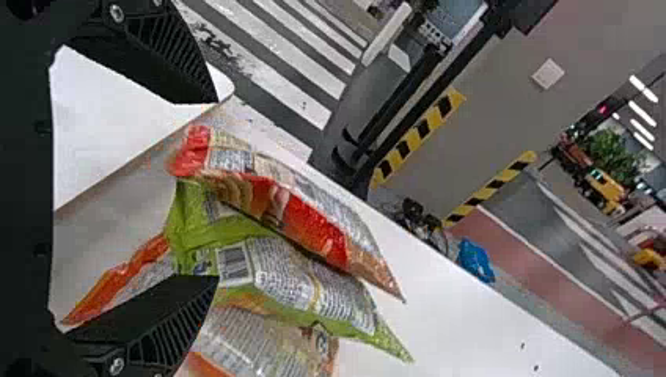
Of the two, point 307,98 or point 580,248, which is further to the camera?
point 580,248

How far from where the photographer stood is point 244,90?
218.6cm

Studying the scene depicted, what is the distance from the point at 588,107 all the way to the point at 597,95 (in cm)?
7.7

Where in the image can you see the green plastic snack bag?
[275,278]

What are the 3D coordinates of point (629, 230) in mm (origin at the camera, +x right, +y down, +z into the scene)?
(6425, 954, 7472)

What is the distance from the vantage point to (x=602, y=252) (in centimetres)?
571.1

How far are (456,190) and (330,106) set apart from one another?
1247 millimetres

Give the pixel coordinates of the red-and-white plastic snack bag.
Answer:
(307, 215)

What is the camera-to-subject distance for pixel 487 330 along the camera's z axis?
60.9 cm

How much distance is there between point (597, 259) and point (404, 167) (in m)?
4.619

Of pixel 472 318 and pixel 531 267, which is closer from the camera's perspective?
pixel 472 318

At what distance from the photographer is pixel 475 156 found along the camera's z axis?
2.194 meters

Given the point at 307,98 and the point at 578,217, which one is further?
the point at 578,217

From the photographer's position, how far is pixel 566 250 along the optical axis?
14.322 feet

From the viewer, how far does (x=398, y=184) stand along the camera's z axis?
2.369 meters

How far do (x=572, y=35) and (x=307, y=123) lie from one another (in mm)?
1618

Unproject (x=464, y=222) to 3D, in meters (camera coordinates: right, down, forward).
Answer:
(1.072, 0.301, 2.903)

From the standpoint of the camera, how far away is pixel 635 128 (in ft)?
19.983

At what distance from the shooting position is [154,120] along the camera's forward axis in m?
0.414
